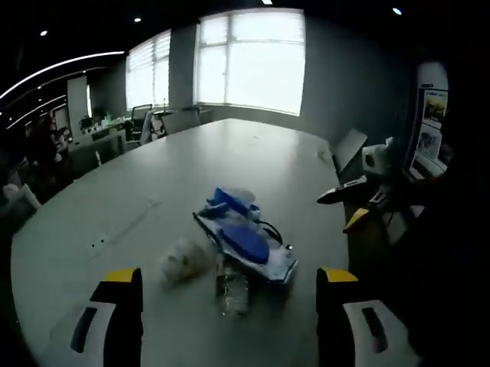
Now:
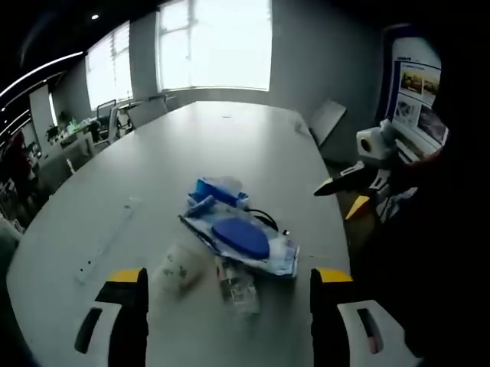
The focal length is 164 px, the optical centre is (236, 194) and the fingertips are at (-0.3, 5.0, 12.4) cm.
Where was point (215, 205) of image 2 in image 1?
[228, 212]
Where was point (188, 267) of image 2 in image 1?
[191, 258]
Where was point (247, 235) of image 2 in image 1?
[251, 241]
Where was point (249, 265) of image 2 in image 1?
[246, 265]
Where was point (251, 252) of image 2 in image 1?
[251, 255]
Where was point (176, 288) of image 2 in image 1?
[177, 276]
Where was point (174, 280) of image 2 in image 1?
[177, 268]
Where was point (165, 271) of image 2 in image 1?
[170, 258]
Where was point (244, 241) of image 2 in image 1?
[247, 245]
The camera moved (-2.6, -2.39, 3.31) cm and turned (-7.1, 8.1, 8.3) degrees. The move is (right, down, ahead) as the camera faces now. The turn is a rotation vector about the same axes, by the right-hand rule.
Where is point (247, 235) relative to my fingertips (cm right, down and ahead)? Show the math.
In image 1: (251, 241)
Lens distortion: small
Without the rotation = (251, 241) rotated by (7.1, -8.1, -8.3) degrees = (233, 219)
Disparity in y = 219 − 235 = -16 px
Pixels from centre = 219 − 194 = 25 px
Depth = (focal length × move down − pixels from centre × move ahead) / disparity = (164 × (-2.39) − 25 × 3.31) / (-16) = (-391.96 − 82.75) / (-16) = -474.71 / (-16) = 29.7 cm
Right of the camera ≈ 2.0 cm
Down from the camera ≈ 7.6 cm
Offset = (right, down, depth) − fingertips = (2.0, 7.6, 29.7) − (-0.3, 5.0, 12.4) = (2.3, 2.6, 17.3) cm
If I closed now, would that point be between the fingertips? no
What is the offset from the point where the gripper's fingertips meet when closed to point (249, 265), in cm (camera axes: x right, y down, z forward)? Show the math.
In image 1: (246, 265)
Lens distortion: small
Without the rotation = (246, 265) rotated by (7.1, -8.1, -8.3) degrees = (231, 241)
Disparity in y = 241 − 265 = -24 px
Pixels from centre = 241 − 194 = 47 px
Depth = (focal length × move down − pixels from centre × move ahead) / disparity = (164 × (-2.39) − 47 × 3.31) / (-24) = (-391.96 − 155.57) / (-24) = -547.53 / (-24) = 22.8 cm
Right of the camera ≈ 1.8 cm
Down from the camera ≈ 10.7 cm
Offset = (right, down, depth) − fingertips = (1.8, 10.7, 22.8) − (-0.3, 5.0, 12.4) = (2.1, 5.7, 10.4) cm
If I closed now, would that point be between the fingertips? no
